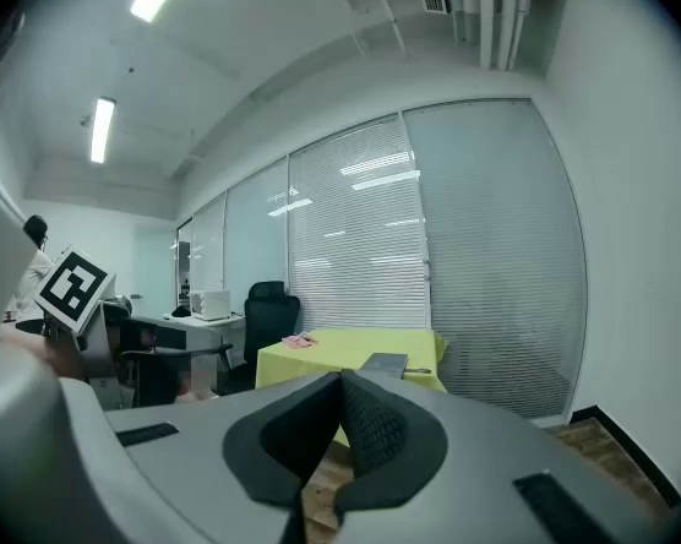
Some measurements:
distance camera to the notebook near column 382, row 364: 58.1 centimeters.
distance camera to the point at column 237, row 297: 184.8 centimeters.
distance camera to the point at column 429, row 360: 58.8 centimeters.
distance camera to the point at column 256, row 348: 134.0 centimeters.
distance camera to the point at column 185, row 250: 290.0 centimeters.
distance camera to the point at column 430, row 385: 47.3 centimeters.
